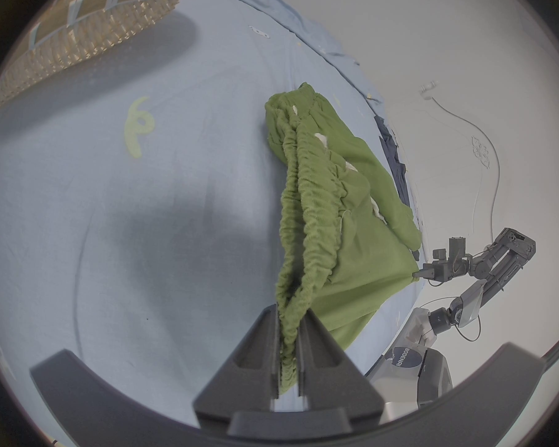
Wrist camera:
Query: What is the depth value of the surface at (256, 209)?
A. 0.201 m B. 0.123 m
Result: B. 0.123 m
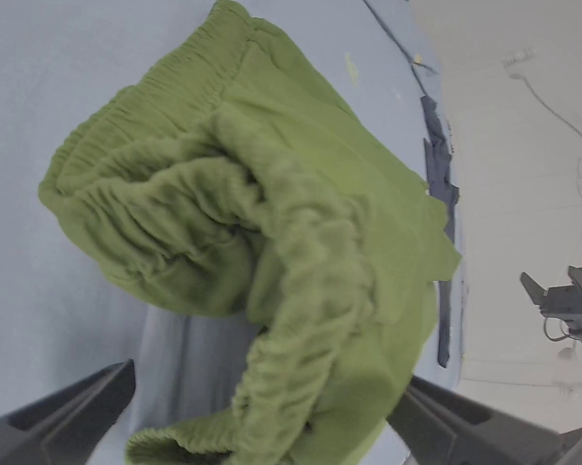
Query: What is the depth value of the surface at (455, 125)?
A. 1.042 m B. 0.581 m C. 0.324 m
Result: A. 1.042 m
